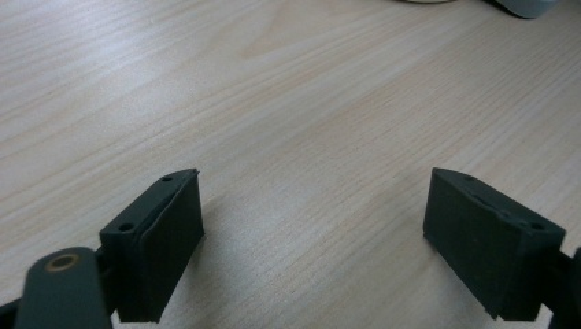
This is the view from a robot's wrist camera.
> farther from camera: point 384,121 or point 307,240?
Point 384,121
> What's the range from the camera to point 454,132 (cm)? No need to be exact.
Around 13 centimetres
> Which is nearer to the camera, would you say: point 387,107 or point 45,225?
Point 45,225
